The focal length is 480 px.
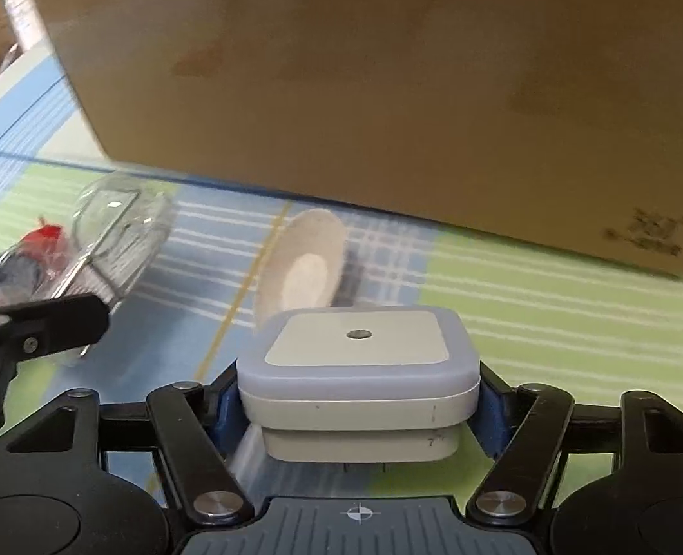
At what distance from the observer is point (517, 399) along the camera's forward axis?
0.095 m

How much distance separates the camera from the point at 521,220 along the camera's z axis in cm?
19.2

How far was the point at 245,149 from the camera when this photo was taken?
221 millimetres

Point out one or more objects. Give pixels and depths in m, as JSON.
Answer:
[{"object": "white square plug-in night light", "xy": [356, 370], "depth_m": 0.101}]

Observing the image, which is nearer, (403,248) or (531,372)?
(531,372)

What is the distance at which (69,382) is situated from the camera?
0.188 m

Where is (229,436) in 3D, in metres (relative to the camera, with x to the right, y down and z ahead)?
(-0.025, 0.035, 0.100)

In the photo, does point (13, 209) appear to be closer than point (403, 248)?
No

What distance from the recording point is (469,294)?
7.69 inches

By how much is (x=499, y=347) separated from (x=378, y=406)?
0.313ft

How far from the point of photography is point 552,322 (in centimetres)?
18.2

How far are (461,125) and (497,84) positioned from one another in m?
0.023

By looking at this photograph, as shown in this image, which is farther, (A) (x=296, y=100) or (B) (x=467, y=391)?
(A) (x=296, y=100)

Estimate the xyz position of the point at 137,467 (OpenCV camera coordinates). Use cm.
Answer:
(-7.2, 6.7, 14.9)

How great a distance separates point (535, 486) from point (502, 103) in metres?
0.128

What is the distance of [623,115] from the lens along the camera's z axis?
0.436 feet

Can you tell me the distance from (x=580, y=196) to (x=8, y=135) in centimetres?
41.8

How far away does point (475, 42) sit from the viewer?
13.4cm
